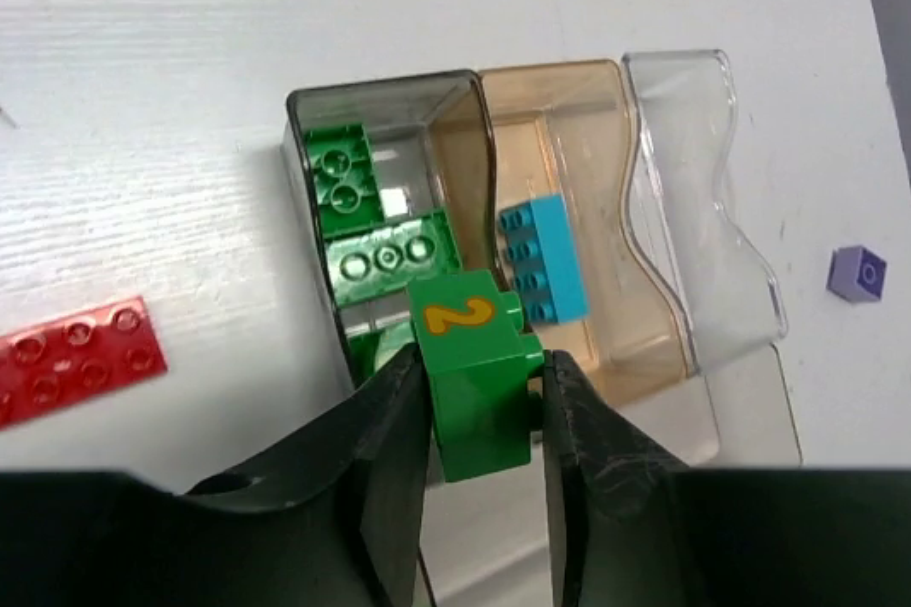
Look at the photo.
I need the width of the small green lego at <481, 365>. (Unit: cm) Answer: Maybe 2.3 cm.
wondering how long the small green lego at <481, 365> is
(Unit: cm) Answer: around 4.6 cm
